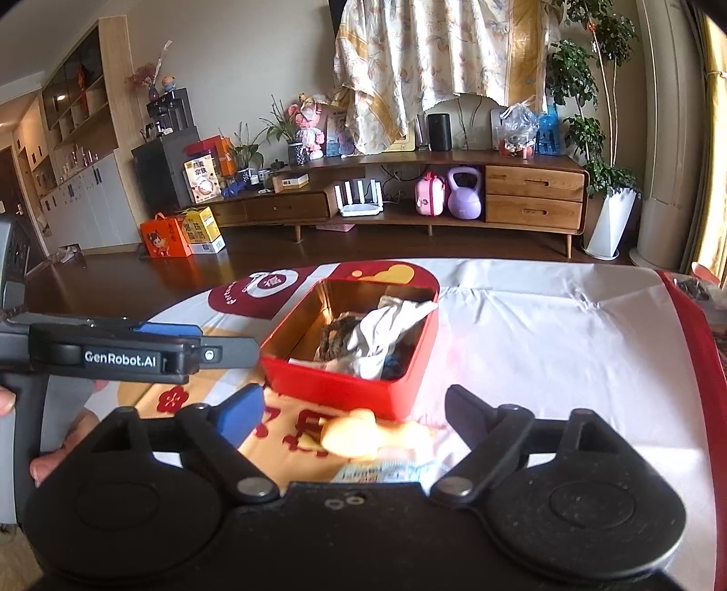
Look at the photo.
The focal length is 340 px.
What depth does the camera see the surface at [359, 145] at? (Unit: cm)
Its depth is about 173 centimeters.
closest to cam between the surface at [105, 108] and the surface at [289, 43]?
The surface at [289, 43] is the nearer one.
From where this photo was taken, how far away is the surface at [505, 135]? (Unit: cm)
137 centimeters from the camera.
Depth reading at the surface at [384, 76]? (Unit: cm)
About 147 centimeters.
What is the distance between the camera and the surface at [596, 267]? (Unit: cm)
Roughly 52 centimeters.
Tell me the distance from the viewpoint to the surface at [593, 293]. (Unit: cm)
I'd say 46 centimeters.
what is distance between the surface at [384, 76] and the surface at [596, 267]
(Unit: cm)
About 151 centimeters, straight-line.
